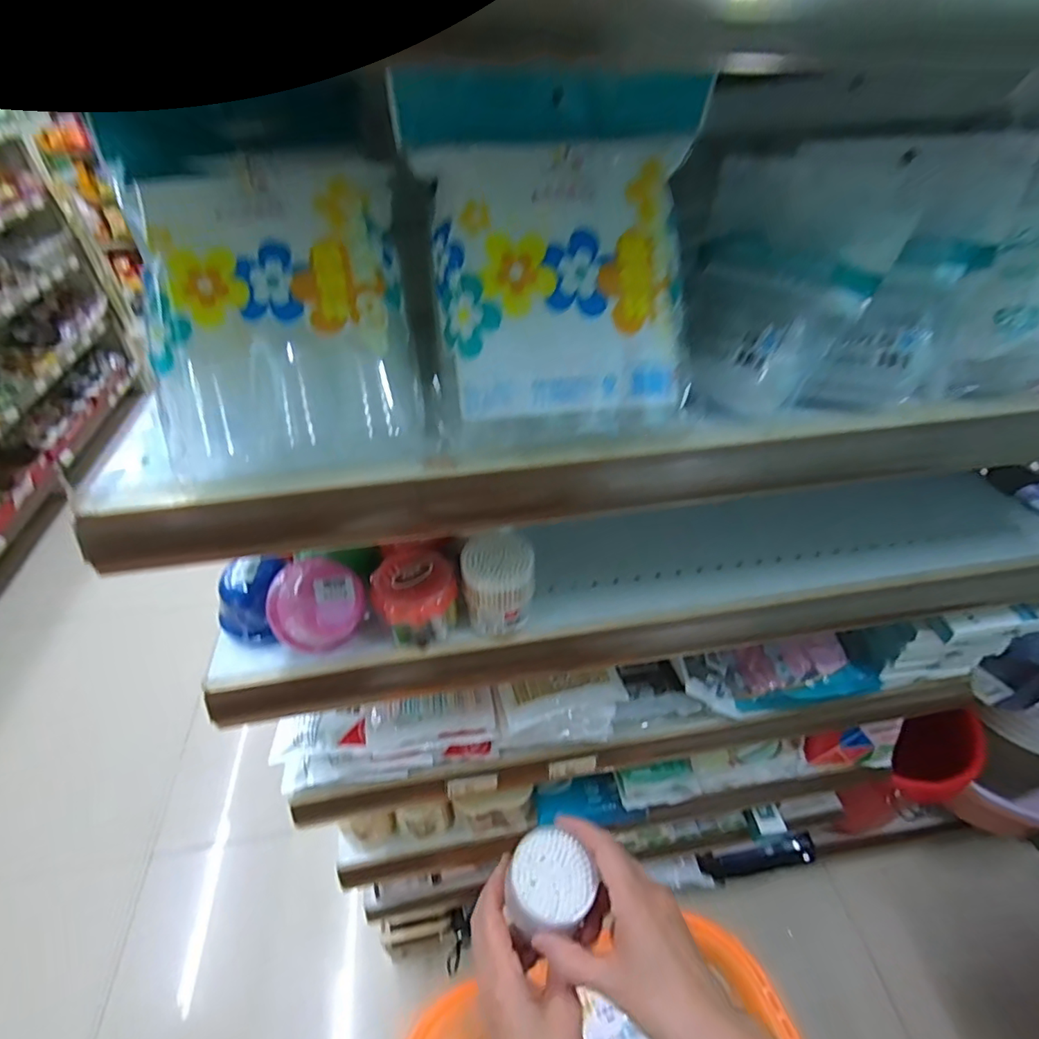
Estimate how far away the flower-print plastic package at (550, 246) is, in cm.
34.0
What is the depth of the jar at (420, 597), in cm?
49.1
